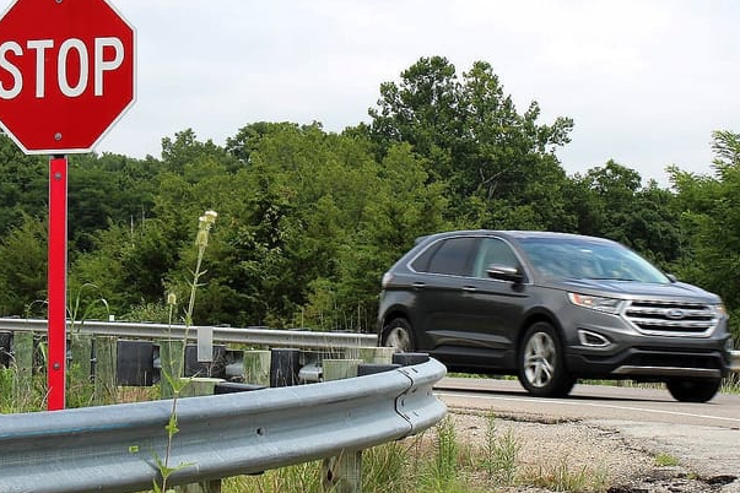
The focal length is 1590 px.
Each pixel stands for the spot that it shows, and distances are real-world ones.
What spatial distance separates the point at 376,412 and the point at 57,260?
5.89 feet

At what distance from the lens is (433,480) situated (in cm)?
933

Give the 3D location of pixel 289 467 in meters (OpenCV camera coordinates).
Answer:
(-0.40, 1.09, 7.85)

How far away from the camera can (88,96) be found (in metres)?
7.78

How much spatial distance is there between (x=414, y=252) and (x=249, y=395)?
11.8m

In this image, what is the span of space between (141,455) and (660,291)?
10.9 m

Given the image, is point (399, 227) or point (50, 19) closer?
point (50, 19)

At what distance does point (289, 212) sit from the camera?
4956 centimetres

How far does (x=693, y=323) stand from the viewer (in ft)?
54.5

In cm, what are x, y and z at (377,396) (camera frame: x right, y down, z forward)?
(4, 76, 811)

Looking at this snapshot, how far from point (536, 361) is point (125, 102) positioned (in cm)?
1002

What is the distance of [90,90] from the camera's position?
778 centimetres

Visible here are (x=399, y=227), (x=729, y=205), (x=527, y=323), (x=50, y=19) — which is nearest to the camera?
(x=50, y=19)

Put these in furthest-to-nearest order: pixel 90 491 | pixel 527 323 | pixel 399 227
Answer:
pixel 399 227 > pixel 527 323 > pixel 90 491

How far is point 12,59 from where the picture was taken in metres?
7.82

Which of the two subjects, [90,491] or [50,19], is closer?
[90,491]

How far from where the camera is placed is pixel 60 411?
20.2 feet

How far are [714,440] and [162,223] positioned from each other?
42907 millimetres

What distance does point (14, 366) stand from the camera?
13015 mm

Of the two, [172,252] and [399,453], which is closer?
[399,453]

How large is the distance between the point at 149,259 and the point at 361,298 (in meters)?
12.8

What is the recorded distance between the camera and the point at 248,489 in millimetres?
7812

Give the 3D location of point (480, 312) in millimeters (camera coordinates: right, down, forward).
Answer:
(1201, 714, 17418)
